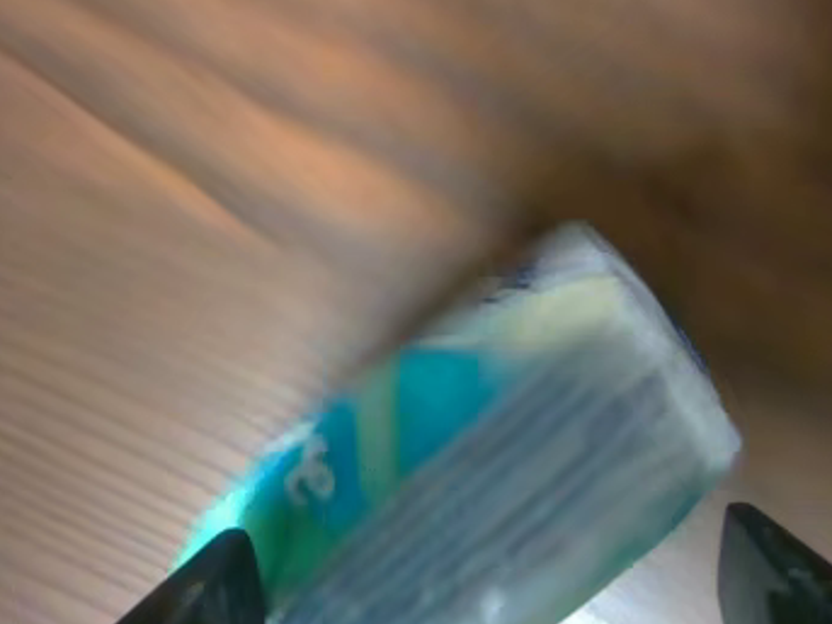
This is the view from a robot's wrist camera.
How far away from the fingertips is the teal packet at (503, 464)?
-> 16mm
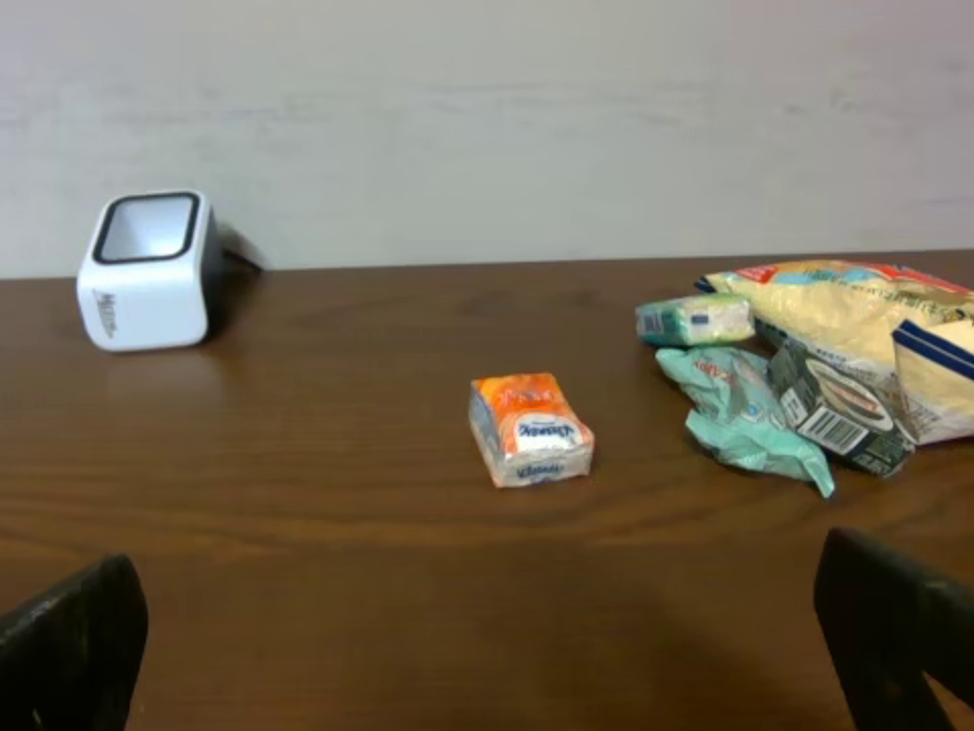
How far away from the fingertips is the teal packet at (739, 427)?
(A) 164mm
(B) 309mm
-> B
